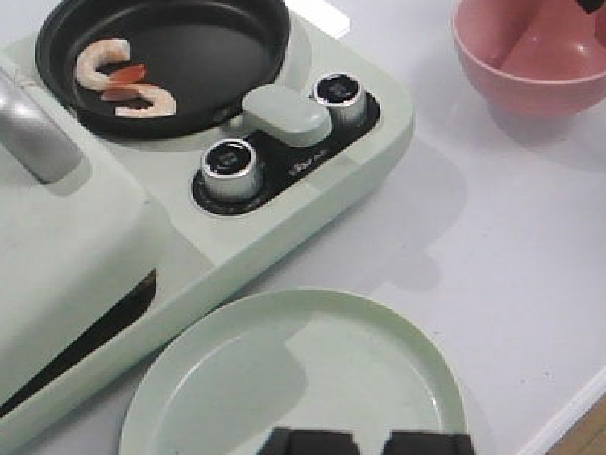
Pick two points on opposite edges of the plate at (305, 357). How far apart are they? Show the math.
True size ≈ 17.8 cm
Edge pixels: (121, 446), (441, 355)
Size in pixels = √((441 − 121)² + (446 − 355)²) = 333 px
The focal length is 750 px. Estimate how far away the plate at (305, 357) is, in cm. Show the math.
Distance = focal length × true size ÷ size in pixels = 750 × 17.8 ÷ 333 = 40.1 cm
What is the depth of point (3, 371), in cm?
34.5
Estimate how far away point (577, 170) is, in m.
0.520
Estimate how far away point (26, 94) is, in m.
0.349
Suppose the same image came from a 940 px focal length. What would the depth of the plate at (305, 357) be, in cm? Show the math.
Distance = focal length × true size ÷ size in pixels = 940 × 17.8 ÷ 333 = 50.2 cm
